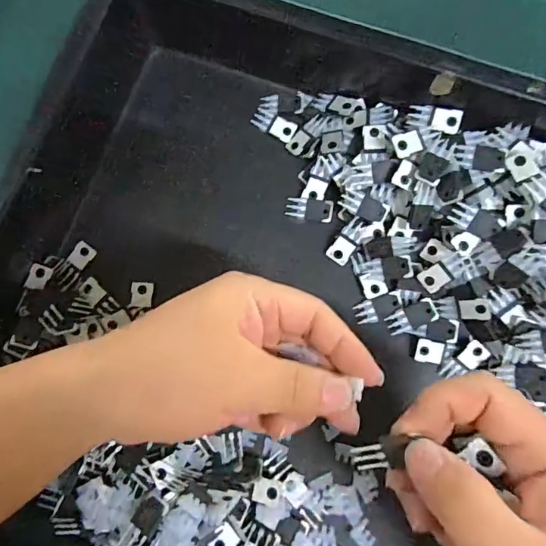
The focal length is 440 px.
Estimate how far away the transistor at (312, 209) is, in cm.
32.3
